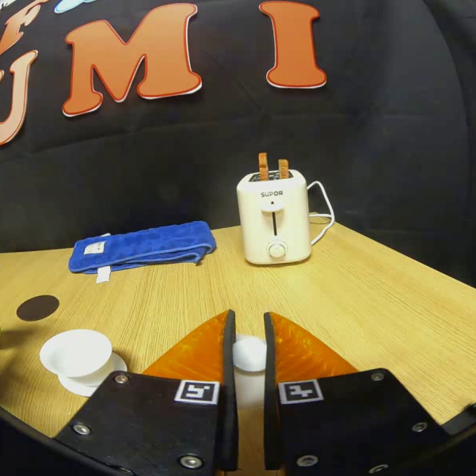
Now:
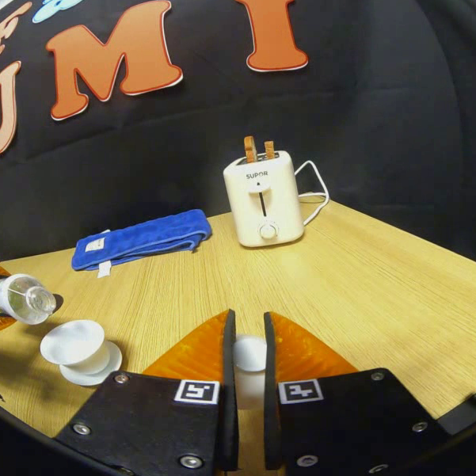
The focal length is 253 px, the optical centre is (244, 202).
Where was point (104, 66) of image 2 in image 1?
[122, 66]
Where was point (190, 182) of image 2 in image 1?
[196, 192]
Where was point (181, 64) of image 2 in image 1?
[201, 72]
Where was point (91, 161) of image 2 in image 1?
[99, 162]
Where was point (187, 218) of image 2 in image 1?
[191, 230]
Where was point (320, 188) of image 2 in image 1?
[326, 209]
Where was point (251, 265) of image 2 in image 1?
[258, 283]
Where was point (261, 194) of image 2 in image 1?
[274, 213]
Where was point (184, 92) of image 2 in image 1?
[201, 101]
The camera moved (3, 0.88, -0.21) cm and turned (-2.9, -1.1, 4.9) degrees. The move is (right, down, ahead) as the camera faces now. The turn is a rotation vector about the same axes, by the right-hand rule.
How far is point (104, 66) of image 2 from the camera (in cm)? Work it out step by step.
In image 1: (122, 66)
Lens distortion: too large to triangulate
Depth by eye: about 50.3 cm
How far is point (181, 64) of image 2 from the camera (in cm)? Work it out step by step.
In image 1: (201, 72)
Lens distortion: too large to triangulate
Depth by eye: about 54.6 cm
